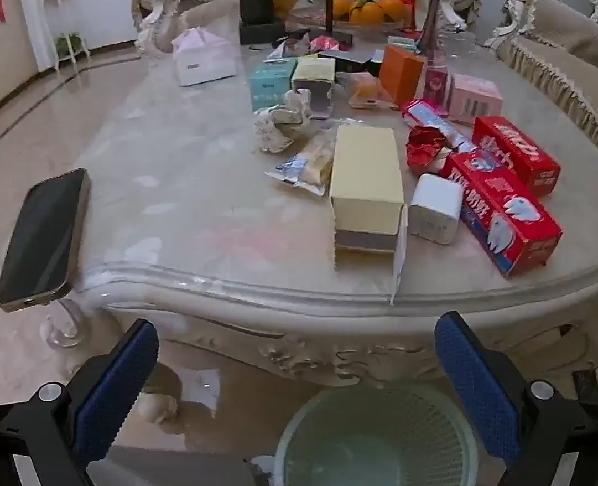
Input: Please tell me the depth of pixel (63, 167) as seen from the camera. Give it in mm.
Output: 1272 mm.
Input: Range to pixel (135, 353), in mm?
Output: 91 mm.
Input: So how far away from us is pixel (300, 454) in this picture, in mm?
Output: 389 mm.
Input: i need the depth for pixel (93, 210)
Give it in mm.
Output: 265 mm.
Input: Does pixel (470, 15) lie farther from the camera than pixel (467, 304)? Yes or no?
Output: Yes.
